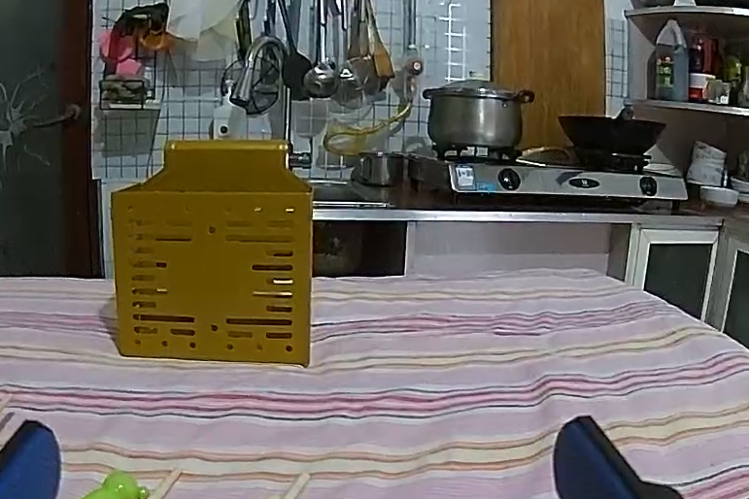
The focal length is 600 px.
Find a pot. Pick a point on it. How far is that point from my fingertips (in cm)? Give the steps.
Where the fingertips would meet: pixel (309, 410), depth ≈ 12.9 cm
Pot: pixel (476, 114), depth ≈ 138.8 cm
Ahead = object depth - fingertip depth = 138.8 - 12.9 = 125.9 cm
Right of the fingertips ≈ 41.6 cm
Down from the fingertips ≈ -35.7 cm
Straight-line distance = sqrt(ahead^2 + right^2 + down^2) = sqrt(125.9^2 + 41.6^2 + (-35.7)^2) = 137.3 cm
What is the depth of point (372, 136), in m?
1.730
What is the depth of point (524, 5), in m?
1.718
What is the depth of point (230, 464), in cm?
30.8
